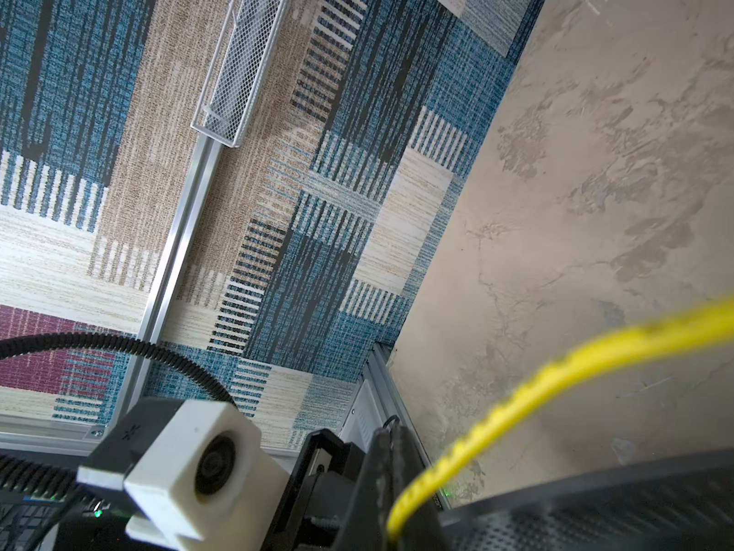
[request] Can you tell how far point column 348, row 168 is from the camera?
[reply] Depth: 55.3 centimeters.
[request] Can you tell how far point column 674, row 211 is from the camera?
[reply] Depth: 22.3 centimeters.
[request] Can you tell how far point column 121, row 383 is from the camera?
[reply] Depth: 58.4 centimeters.
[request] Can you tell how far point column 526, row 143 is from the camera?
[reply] Depth: 40.6 centimeters.
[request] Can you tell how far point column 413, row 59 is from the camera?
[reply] Depth: 52.0 centimeters.
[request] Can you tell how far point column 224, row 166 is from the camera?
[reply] Depth: 51.5 centimeters.
